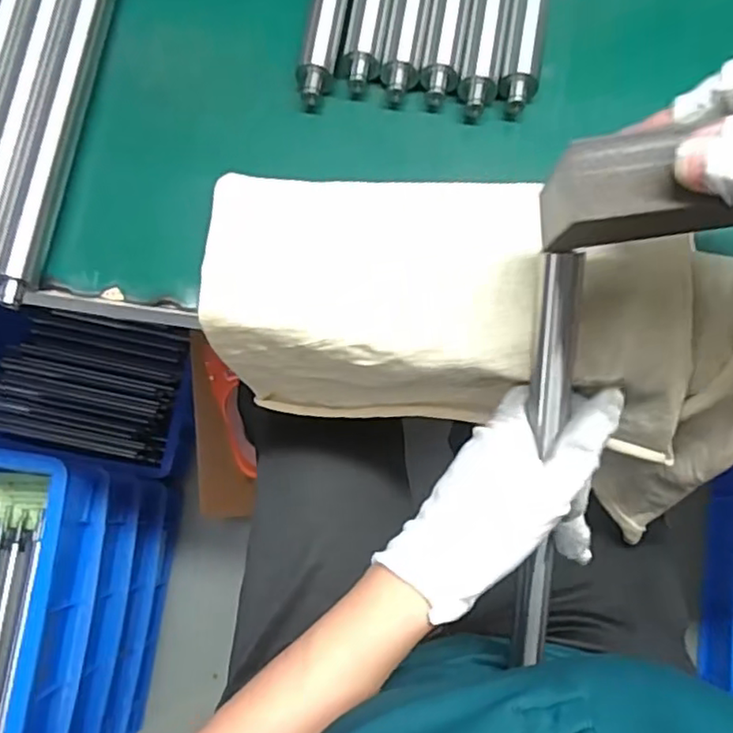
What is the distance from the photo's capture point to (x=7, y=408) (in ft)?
3.137

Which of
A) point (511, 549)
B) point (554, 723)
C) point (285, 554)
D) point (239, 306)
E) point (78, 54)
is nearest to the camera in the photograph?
point (554, 723)

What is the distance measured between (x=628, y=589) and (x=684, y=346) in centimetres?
22.3

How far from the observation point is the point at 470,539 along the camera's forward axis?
28.3 cm

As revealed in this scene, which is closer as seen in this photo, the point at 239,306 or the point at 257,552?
the point at 239,306

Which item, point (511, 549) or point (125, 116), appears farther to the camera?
point (125, 116)

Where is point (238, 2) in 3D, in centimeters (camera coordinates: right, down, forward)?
(-6.8, -18.3, 36.6)

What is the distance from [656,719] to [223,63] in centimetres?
36.3

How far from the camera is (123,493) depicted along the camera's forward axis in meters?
0.790

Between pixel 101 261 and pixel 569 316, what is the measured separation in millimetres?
226

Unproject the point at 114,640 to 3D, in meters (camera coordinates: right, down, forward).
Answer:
(-0.327, 0.362, 0.760)

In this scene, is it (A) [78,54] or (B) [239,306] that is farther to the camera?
(A) [78,54]

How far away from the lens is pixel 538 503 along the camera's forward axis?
0.943 ft

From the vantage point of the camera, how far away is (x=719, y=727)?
0.676ft

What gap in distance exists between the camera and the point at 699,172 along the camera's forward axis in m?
0.199

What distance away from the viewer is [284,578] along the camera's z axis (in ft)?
1.376

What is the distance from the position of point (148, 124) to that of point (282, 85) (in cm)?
7.1

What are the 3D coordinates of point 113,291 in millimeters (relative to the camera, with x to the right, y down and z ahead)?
(-126, -32, 320)

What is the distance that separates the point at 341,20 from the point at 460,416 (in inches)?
8.41

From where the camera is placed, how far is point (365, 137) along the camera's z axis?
34.9cm

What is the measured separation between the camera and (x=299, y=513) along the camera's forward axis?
44.2cm

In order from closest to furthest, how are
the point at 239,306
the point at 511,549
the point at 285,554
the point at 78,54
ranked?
the point at 511,549 → the point at 239,306 → the point at 78,54 → the point at 285,554

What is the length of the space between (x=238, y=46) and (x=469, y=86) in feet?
0.401
